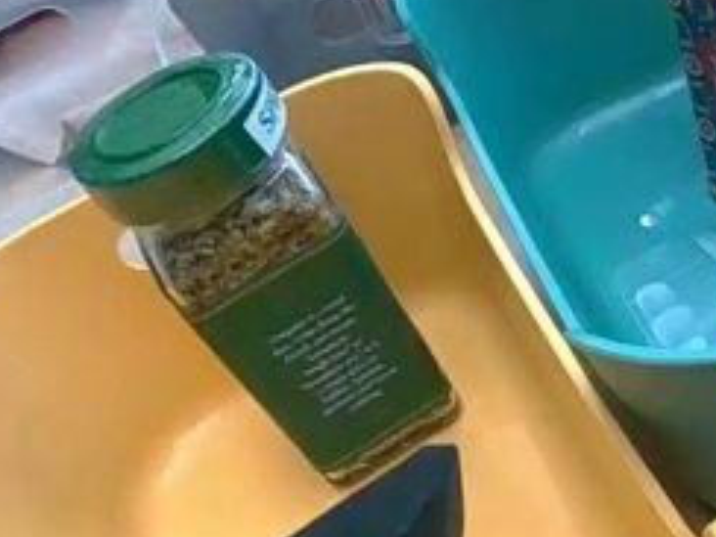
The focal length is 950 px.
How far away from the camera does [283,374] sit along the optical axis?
236 mm

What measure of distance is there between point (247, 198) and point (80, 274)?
0.097 metres

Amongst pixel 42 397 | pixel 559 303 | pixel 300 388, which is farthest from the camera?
pixel 42 397

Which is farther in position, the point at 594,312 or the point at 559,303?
the point at 594,312

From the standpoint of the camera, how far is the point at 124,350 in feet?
0.988

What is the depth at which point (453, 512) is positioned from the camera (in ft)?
0.304

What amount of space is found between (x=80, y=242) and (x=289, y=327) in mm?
85

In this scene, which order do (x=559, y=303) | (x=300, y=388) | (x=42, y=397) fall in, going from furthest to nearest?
(x=42, y=397) > (x=300, y=388) > (x=559, y=303)

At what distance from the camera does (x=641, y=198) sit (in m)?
0.294

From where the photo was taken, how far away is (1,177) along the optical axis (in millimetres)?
523

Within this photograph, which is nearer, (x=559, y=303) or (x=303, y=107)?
(x=559, y=303)

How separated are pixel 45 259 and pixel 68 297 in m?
0.012

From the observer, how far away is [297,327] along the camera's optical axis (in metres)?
0.229

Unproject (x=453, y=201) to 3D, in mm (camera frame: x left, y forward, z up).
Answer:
(-28, 270, 19)

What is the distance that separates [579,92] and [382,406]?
14.1 centimetres

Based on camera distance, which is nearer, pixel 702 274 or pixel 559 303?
pixel 559 303

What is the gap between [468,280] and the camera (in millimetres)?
288

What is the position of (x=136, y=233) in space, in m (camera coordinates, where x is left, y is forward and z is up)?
(0.045, 0.216, 0.007)

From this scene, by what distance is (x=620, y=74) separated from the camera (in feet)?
1.056

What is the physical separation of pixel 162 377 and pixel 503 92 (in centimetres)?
14.0

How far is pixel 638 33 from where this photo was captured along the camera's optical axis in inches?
12.41

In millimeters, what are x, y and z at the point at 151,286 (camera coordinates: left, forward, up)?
(58, 295, -6)

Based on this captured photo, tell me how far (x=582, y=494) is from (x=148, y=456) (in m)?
0.142
